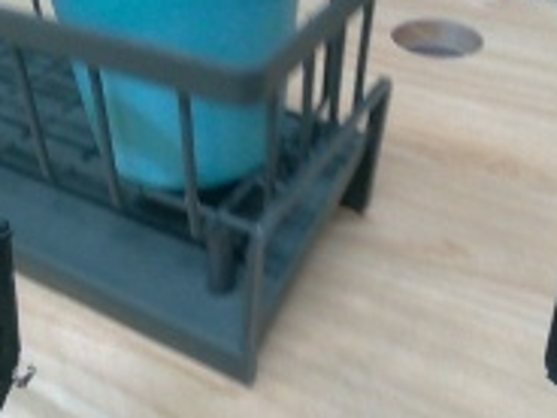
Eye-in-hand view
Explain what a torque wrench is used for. A torque wrench is used to tighten nuts and bolts to a specific torque.
Which one is deeper in the image, point column 210, row 319 or point column 189, row 107? Tell me briefly. Point column 210, row 319, I'd say.
Let me know the depth of point column 449, row 398. Tell me briefly. Estimated at 19.7 centimetres.
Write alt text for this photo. A turquoise cup-like container sits in a dark grey rack on a light wood-grain surface.
Give me the depth of point column 440, row 258. Tell me briefly. 24.2 centimetres.
So how far away from us is the basket seen at column 77, row 231 in this picture? Answer in a sentence. It's roughly 22.0 centimetres from the lens.
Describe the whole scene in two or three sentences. A dark grey rack with upright bars and a solid tray base stands on a light wood-grain surface, with a turquoise cup-like container inside it. A round hole is visible in the surface behind the rack. Dark parts, probably the gripper's, show at the left and right edges of the slightly blurry photo.
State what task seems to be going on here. The gripper seems to be placing a turquoise container in a dark rack or picking it up from there, though a single photo doesn't show which.
